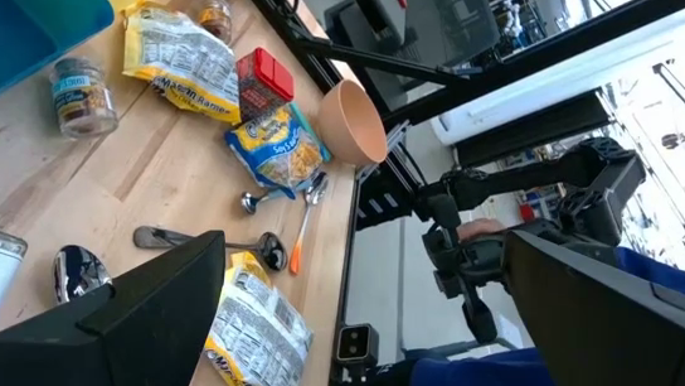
(1) Across, is the ramen packet at column 179, row 58 bigger than 6 centimetres?
Solution: Yes
(2) Determine the length of the spice jar at column 81, row 95. I need it in cm. Round it. Write numbers in words.
Solution: Six centimetres
